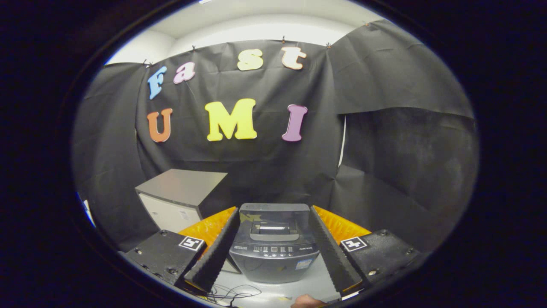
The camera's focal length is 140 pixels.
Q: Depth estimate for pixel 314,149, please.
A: around 97.7 cm
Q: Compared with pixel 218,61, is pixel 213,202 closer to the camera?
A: yes
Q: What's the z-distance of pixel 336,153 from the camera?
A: around 89.5 cm
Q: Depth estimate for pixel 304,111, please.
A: around 88.9 cm
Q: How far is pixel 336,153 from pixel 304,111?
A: around 40.1 cm
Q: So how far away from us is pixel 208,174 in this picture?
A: around 59.5 cm
